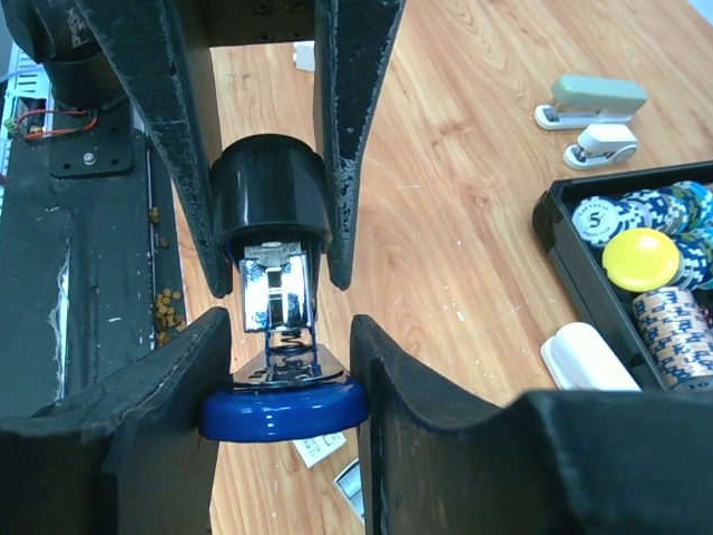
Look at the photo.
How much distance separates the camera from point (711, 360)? 33.5 centimetres from the camera.
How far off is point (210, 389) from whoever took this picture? About 11.7 centimetres.
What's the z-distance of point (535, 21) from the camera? It's roughly 61.5 centimetres from the lens.
